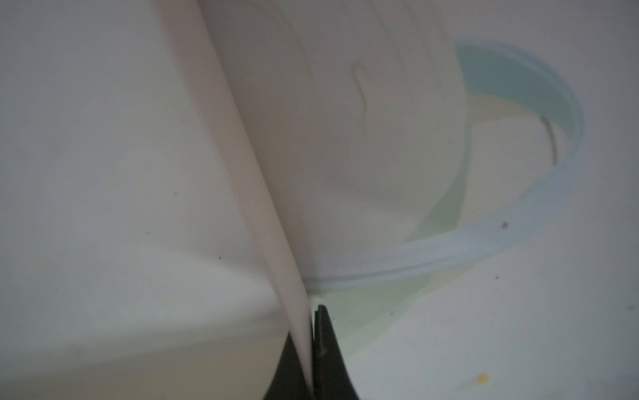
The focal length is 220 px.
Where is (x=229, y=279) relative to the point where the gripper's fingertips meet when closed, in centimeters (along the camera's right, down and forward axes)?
(-3.7, -1.5, 0.5)

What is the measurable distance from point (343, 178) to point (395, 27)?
0.166 feet

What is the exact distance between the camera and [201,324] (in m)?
0.11

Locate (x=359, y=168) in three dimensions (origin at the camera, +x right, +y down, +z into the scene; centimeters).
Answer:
(1.8, -0.9, 8.8)

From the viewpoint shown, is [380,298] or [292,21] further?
[380,298]

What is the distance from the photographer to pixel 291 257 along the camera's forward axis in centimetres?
9.8

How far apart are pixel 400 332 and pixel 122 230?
0.13m

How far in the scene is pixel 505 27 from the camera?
74mm

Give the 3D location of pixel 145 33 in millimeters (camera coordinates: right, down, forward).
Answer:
(-56, -51, 75)

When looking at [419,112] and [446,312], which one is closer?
[419,112]

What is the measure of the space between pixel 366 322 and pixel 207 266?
78mm

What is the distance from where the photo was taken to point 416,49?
0.08 metres

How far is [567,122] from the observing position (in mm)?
81

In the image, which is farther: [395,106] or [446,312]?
[446,312]

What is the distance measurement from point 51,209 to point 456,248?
6.73 inches

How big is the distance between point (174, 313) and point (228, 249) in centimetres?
4.3

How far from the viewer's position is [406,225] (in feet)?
0.31

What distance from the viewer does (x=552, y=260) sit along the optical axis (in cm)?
9.6

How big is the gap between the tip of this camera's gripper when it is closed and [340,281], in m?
0.02

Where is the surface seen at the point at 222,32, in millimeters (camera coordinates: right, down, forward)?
(-30, -51, 76)

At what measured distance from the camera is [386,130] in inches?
3.31

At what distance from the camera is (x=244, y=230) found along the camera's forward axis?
94 millimetres

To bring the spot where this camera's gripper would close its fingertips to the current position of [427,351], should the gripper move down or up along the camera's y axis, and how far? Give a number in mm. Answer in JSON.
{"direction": "down", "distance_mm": 23}

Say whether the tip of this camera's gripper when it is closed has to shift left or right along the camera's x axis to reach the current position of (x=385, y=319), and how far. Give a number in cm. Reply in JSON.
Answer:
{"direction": "right", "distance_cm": 3.5}

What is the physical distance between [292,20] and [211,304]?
4.48 inches
